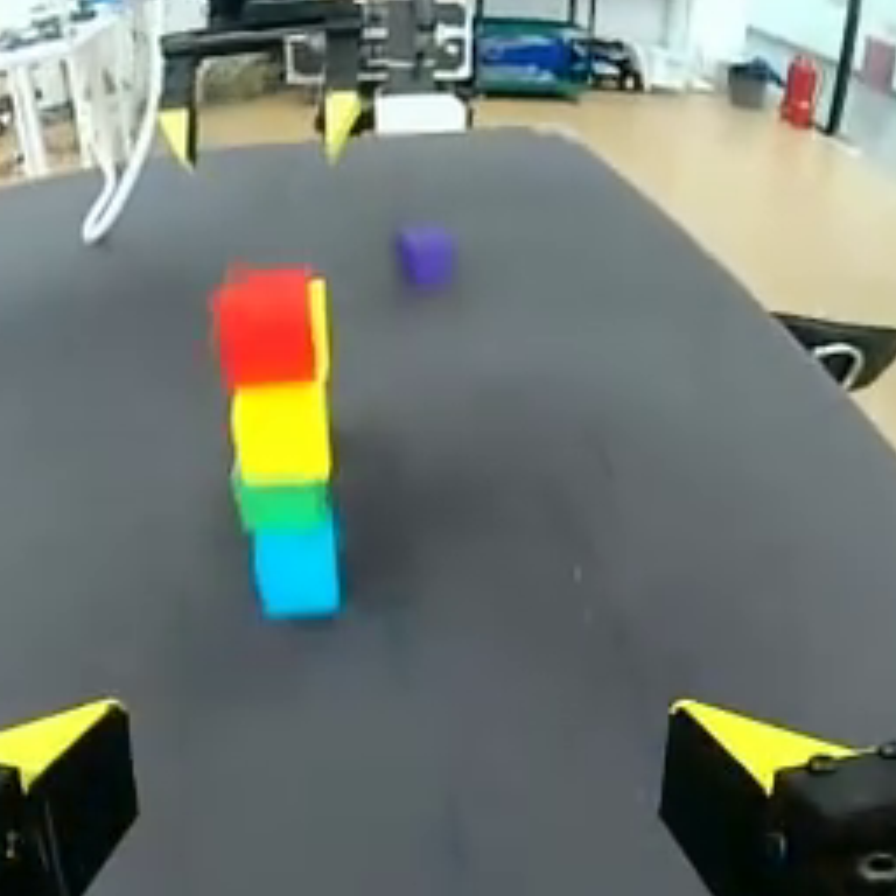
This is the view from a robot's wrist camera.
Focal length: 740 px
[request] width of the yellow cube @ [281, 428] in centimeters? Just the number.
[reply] 3.2
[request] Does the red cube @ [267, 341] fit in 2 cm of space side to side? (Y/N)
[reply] N
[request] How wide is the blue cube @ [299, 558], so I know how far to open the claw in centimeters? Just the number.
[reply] 3.2
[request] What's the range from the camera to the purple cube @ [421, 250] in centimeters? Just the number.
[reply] 46.8
